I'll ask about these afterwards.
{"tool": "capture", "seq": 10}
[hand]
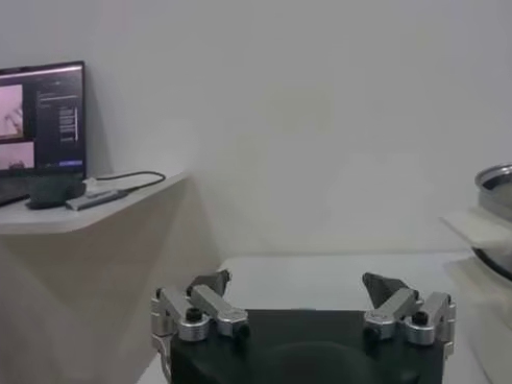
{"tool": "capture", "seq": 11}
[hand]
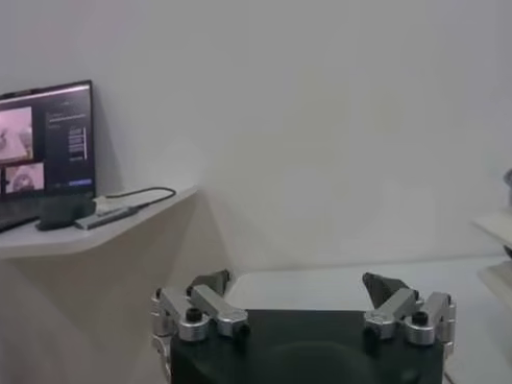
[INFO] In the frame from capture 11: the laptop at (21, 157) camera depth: 0.796 m
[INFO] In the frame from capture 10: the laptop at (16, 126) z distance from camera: 0.797 m
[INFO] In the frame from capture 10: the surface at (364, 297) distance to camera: 0.549 m
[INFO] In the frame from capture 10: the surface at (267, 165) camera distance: 0.721 m
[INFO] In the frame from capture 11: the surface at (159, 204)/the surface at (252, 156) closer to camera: The surface at (159, 204)
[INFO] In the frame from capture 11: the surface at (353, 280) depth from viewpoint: 0.622 m
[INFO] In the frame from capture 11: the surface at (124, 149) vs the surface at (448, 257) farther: The surface at (124, 149)
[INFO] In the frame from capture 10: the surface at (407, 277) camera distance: 0.586 m
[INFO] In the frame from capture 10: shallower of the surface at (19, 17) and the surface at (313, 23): The surface at (313, 23)
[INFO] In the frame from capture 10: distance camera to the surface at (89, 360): 0.960 m
